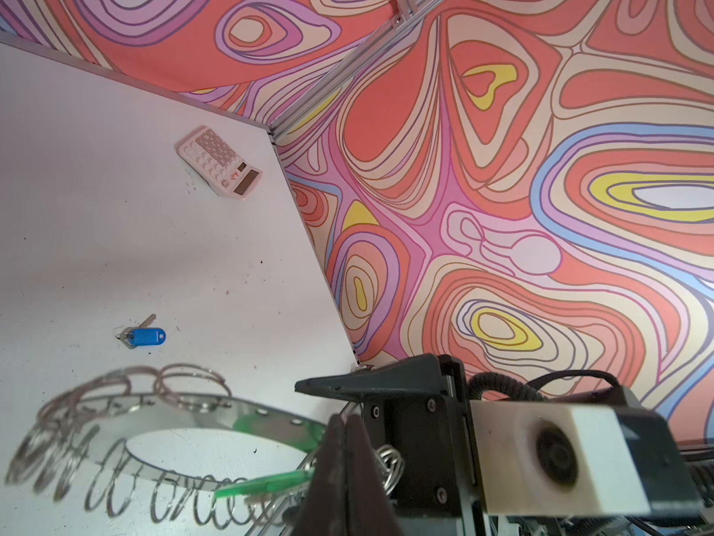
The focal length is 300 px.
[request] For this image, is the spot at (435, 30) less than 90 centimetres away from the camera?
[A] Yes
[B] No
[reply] A
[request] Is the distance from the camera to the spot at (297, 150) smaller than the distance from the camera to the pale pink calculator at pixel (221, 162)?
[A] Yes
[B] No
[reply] B
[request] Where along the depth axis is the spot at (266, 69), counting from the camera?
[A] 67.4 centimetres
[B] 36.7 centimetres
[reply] A
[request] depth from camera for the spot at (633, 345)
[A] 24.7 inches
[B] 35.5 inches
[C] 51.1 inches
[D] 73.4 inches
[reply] A
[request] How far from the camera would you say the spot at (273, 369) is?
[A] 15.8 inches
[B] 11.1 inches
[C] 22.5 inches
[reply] C
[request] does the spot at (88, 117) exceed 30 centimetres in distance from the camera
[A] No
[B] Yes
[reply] B
